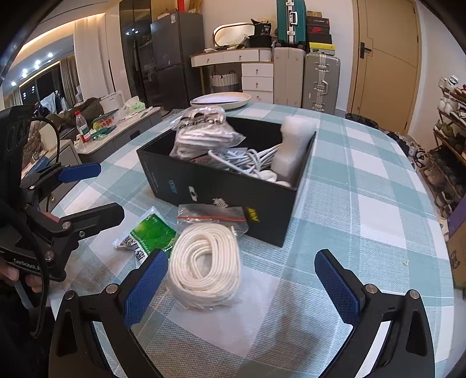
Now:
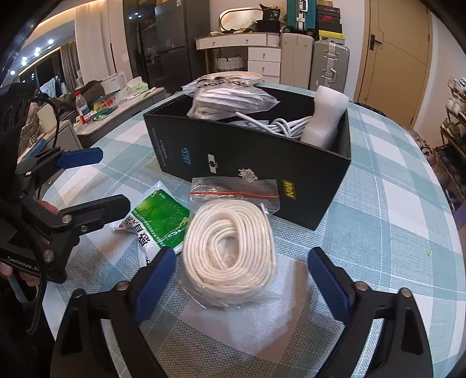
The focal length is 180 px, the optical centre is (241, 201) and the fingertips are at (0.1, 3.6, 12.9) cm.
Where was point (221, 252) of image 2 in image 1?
[199, 265]
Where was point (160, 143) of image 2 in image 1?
[152, 175]
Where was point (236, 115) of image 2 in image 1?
[208, 154]
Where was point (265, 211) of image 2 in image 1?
[234, 233]
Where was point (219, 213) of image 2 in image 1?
[198, 235]
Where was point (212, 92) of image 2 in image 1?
[189, 134]
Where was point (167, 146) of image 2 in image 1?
[157, 178]
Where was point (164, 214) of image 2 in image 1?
[156, 235]
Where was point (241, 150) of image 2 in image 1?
[212, 184]
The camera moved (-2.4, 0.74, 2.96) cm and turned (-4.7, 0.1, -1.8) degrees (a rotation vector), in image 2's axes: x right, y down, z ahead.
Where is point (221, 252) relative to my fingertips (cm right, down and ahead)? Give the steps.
In image 1: (199, 265)
Lens distortion: too large to triangulate
Estimated depth ≈ 11.5 cm
Right of the camera = (x - centre x) · depth / focal length = (221 - 241) · 11.5 / 180 = -1.3 cm
Down from the camera = (y - centre y) · depth / focal length = (252 - 201) · 11.5 / 180 = 3.3 cm
From the fingertips = (right, down, depth) - fingertips = (-1.3, 3.3, 11.5) - (0.1, 3.6, 12.9) = (-1.4, -0.3, -1.4) cm
Would the fingertips close on that exact spot? yes
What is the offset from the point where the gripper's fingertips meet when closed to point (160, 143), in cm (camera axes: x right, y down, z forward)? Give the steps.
In image 1: (152, 175)
Lens distortion: too large to triangulate
Estimated depth ≈ 15.7 cm
Right of the camera ≈ -8.0 cm
Down from the camera ≈ -5.7 cm
From the fingertips = (right, down, depth) - fingertips = (-8.0, -5.7, 15.7) - (0.1, 3.6, 12.9) = (-8.1, -9.3, 2.8) cm
Would the fingertips close on that exact spot? no
